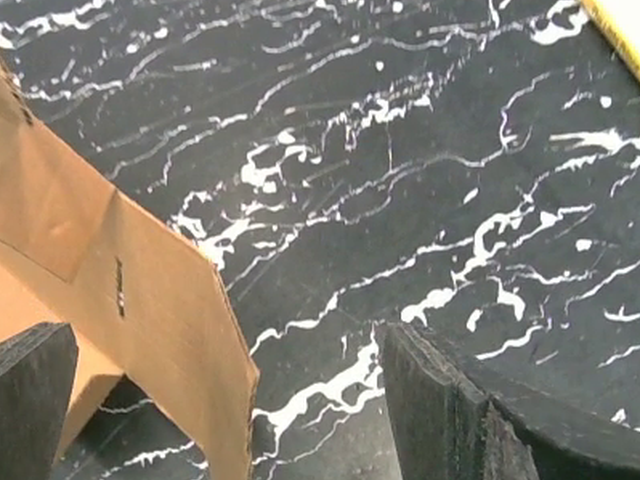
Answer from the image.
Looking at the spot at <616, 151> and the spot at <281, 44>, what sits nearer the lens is the spot at <616, 151>.
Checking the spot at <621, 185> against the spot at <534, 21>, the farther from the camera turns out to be the spot at <534, 21>.
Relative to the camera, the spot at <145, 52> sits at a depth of 408mm.
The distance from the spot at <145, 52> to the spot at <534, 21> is 242mm.
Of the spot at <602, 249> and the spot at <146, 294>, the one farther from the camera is the spot at <602, 249>.
